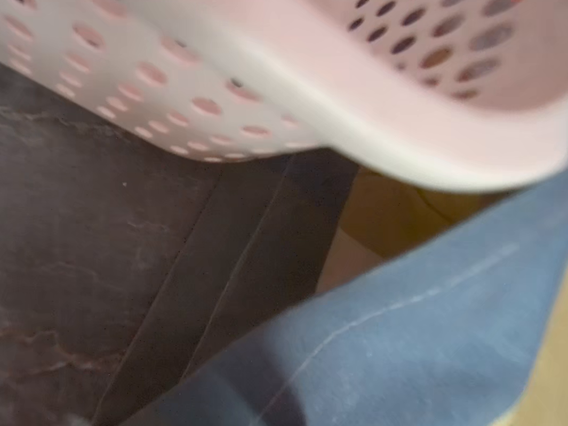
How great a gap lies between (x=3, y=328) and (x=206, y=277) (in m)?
0.07

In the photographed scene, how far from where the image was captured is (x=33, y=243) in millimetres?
90

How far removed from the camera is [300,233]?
15.3 cm

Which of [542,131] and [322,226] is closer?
[542,131]

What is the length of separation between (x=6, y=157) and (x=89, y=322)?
2.05 inches

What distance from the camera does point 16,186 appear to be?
90 millimetres

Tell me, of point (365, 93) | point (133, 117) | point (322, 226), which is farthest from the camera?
point (322, 226)

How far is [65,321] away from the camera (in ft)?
0.30

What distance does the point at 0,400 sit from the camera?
7.9 cm

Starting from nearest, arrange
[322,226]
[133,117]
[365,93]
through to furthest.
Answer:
[365,93] → [133,117] → [322,226]

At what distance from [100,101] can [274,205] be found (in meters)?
0.08

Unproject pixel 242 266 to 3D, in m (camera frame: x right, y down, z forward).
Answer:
(-0.016, 0.019, 0.134)

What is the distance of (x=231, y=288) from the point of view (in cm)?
13.0

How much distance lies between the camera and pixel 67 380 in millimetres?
91

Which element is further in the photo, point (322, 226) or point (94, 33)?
point (322, 226)

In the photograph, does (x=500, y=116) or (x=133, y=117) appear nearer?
(x=500, y=116)

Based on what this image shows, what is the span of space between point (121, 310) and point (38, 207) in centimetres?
3.9

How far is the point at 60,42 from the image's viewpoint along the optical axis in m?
0.06

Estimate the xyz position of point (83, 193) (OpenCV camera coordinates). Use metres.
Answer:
(-0.062, -0.006, 0.101)

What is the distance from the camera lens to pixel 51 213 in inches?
3.73

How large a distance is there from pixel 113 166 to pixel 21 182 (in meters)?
0.03

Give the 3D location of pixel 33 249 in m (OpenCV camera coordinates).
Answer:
(-0.072, 0.009, 0.090)

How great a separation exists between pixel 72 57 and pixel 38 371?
0.08 meters
